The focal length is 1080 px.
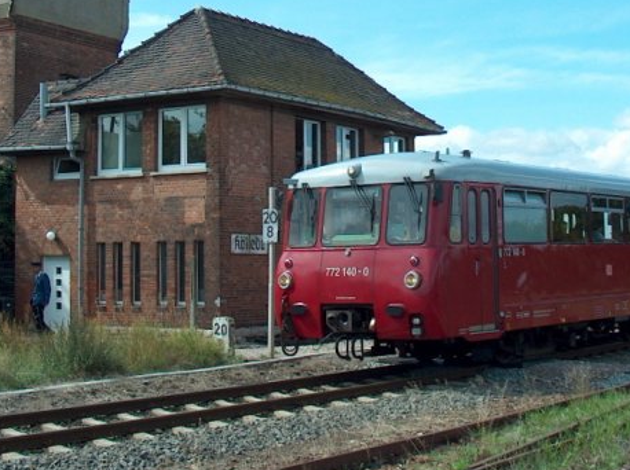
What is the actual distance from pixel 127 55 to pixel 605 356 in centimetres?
1432

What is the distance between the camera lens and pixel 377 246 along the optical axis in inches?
567

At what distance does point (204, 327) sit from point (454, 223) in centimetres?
1068

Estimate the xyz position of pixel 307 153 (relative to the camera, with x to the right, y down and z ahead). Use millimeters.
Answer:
(-186, -2015, 26383)

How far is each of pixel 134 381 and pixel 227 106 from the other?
10162mm

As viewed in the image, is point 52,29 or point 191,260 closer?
point 191,260

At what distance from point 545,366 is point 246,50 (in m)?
13.2

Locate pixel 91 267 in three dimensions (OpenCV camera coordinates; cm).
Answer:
(-544, 78, 2634)

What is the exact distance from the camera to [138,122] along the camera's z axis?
2551 centimetres

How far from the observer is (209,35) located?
84.3 feet

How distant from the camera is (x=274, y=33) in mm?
28957

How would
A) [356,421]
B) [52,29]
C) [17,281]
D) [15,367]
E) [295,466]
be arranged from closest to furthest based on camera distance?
[295,466], [356,421], [15,367], [17,281], [52,29]

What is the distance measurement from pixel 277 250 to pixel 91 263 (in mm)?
4586

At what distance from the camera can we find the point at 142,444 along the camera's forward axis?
10143 millimetres

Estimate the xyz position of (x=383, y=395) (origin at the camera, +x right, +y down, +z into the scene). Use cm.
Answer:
(84, 198, 1345)

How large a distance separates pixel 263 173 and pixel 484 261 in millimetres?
10808

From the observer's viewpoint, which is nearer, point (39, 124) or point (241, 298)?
point (241, 298)

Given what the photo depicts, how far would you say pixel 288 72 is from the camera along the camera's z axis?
1057 inches

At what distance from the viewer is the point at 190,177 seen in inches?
955

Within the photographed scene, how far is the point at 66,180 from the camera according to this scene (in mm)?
27016

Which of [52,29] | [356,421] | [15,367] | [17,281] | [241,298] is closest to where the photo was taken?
[356,421]

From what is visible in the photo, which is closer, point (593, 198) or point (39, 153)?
point (593, 198)

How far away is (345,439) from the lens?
10.5m
